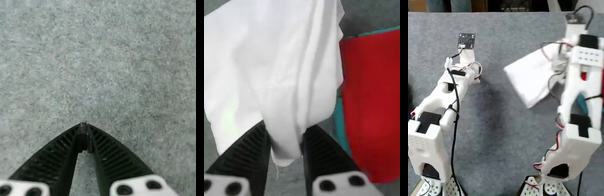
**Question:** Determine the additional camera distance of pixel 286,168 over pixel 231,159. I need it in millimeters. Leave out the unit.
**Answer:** 150

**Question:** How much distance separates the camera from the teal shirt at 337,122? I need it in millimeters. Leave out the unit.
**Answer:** 210

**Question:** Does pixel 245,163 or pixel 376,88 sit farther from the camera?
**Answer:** pixel 376,88

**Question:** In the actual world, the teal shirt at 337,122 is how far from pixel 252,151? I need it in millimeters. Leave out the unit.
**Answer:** 132

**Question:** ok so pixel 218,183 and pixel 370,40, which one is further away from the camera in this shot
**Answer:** pixel 370,40

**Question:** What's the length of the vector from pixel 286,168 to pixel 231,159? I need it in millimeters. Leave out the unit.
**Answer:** 162

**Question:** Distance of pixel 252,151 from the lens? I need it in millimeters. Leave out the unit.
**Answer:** 96

